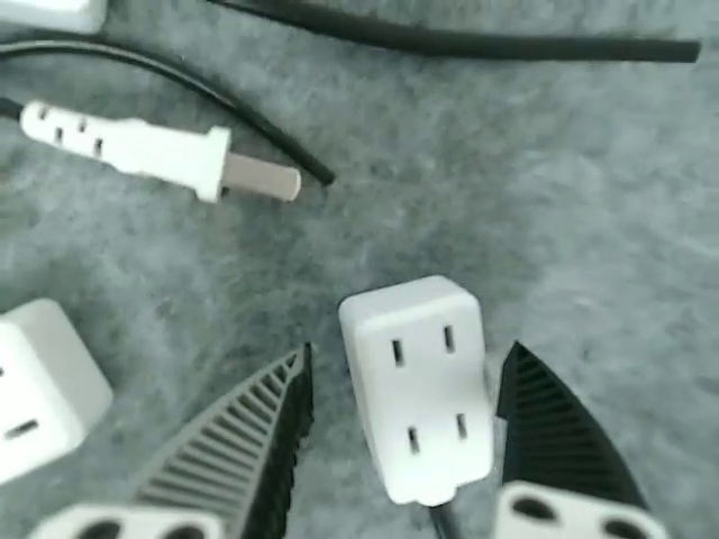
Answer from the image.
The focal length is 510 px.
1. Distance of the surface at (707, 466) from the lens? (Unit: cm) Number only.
16.3
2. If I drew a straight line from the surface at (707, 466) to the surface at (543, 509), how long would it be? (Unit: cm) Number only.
12.6
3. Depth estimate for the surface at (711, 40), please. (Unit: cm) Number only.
12.3
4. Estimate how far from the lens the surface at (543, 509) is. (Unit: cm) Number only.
7.6
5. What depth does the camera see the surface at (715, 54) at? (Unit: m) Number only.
0.124
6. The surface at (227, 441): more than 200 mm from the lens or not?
No
